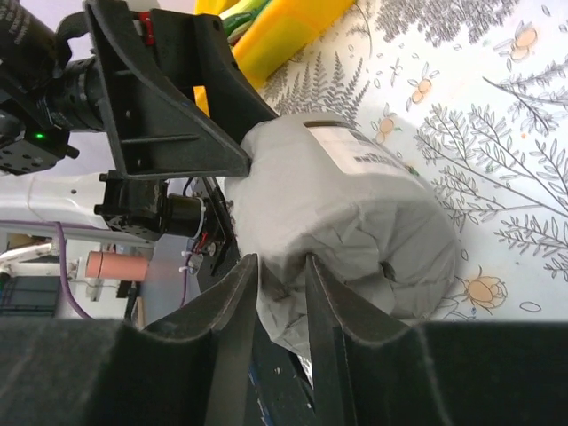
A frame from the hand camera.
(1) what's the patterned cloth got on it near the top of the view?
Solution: a bright yellow object
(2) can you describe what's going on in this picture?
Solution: a soft grey bundle with a printed label sits over a white cloth patterned with plants and little creatures, with a black robot gripper touching it from the left. two dark gripper fingers reach in from the bottom edge, and there's something bright yellow at the top. the left side shows robot arm parts and some background clutter.
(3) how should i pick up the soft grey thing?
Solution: pinch a fold of it gently but firmly so the loose material doesn't slip out.
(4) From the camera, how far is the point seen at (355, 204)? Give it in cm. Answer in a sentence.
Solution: From the viewpoint of this photo, the point seen at (355, 204) is 13.9cm away.
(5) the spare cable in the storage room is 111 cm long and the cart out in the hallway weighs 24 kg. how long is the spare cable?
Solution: 111 cm
